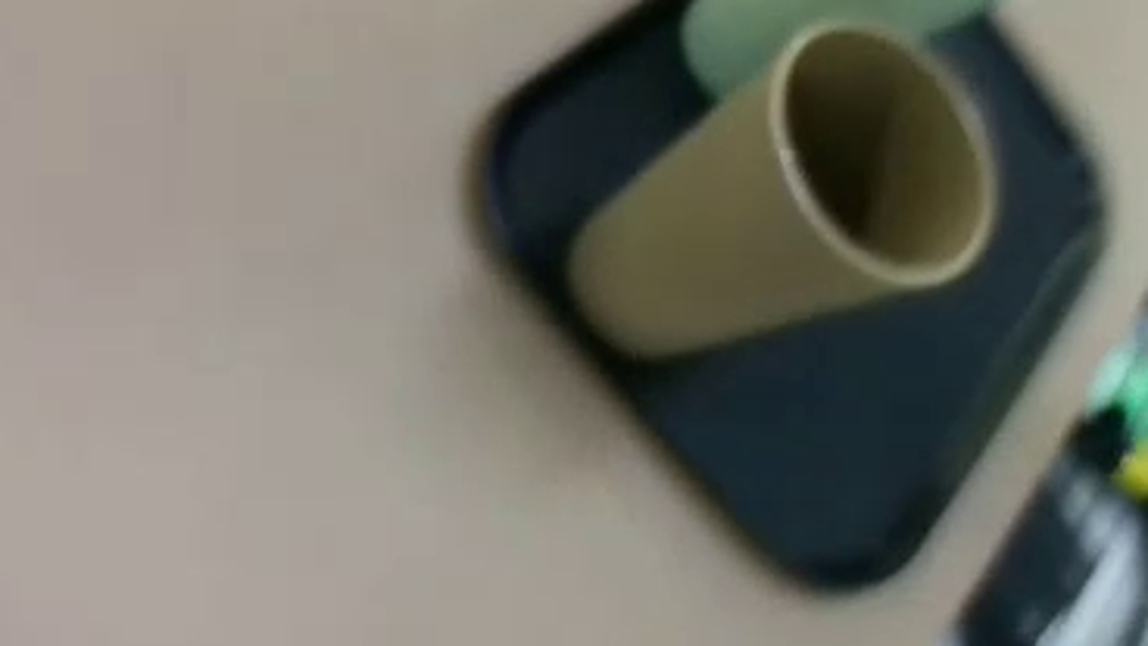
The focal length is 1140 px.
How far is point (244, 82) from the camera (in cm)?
39.5
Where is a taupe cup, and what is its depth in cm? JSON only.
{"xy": [787, 198], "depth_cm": 31.5}
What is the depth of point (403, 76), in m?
0.431
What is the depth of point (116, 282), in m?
0.355
